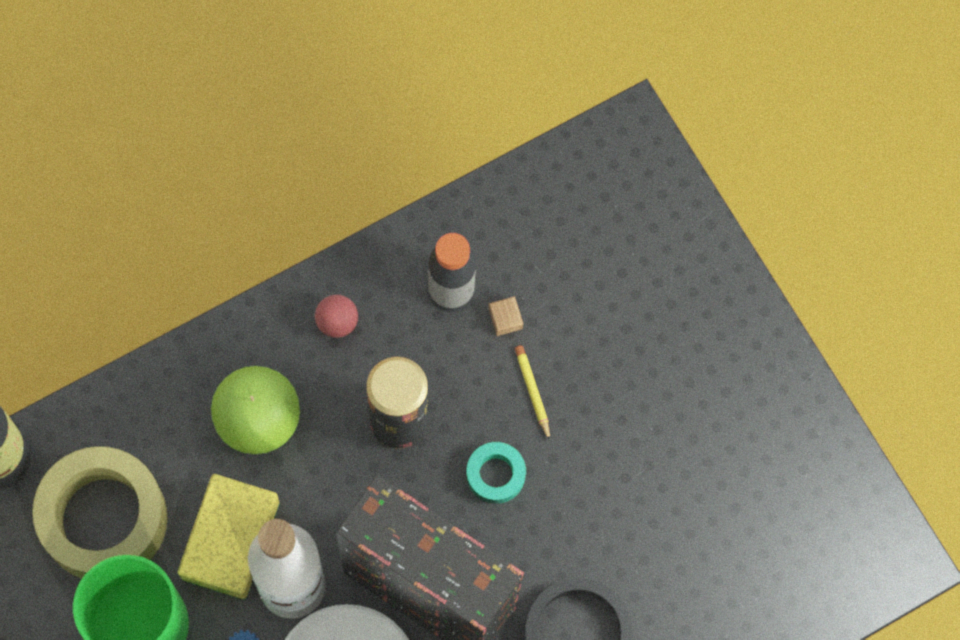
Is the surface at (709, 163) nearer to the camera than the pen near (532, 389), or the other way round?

the pen near (532, 389)

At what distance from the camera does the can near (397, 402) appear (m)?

1.98 metres

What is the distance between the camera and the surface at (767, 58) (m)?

2.93 metres

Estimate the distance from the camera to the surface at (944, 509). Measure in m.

2.77 metres

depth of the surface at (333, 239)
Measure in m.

2.85 metres

